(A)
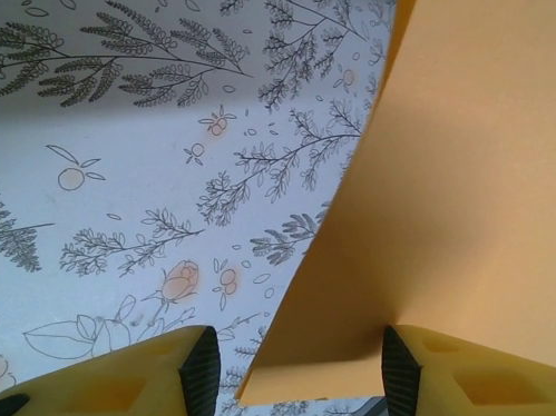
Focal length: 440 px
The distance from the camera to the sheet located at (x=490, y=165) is 7 centimetres.
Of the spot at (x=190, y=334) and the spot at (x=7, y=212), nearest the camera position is the spot at (x=190, y=334).
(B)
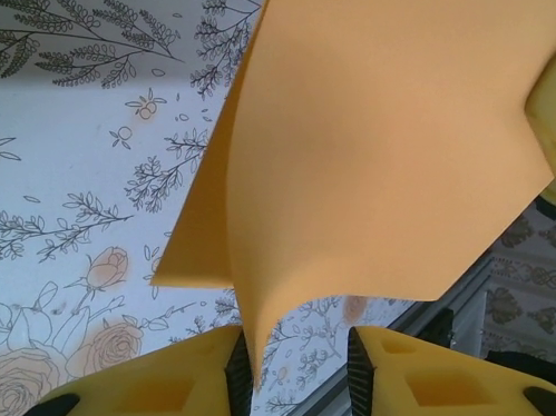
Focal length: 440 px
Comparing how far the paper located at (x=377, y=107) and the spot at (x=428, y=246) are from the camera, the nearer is the paper located at (x=377, y=107).
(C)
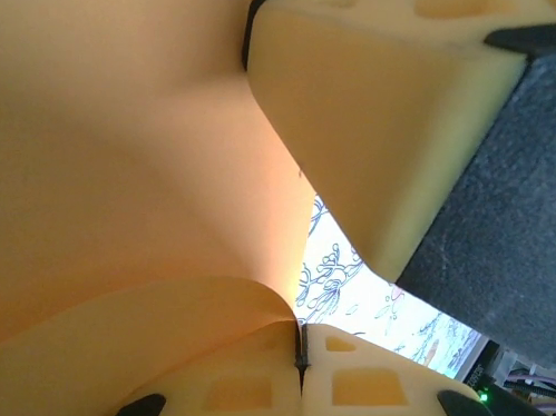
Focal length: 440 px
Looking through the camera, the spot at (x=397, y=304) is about 17 centimetres away.
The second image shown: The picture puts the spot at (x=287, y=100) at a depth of 7 centimetres.
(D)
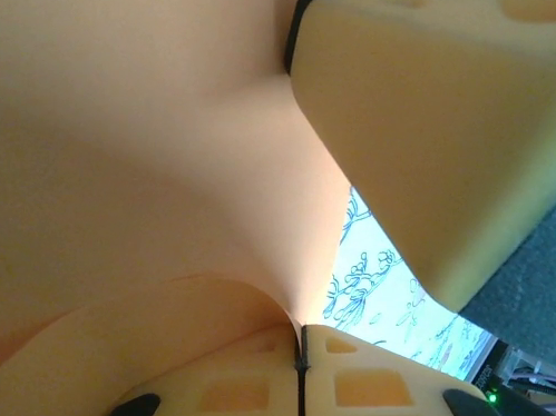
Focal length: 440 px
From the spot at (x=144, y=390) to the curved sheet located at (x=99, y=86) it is 4 centimetres.
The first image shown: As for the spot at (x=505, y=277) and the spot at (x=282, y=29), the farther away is the spot at (x=282, y=29).
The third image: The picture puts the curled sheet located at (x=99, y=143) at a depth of 6 centimetres.
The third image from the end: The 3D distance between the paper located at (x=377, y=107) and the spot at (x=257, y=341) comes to 5 centimetres.
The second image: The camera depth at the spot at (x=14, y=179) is 15 centimetres.
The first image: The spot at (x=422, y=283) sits 8 centimetres from the camera.
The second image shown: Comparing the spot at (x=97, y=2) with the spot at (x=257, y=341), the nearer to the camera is the spot at (x=257, y=341).
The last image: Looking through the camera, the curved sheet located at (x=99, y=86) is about 5 centimetres away.
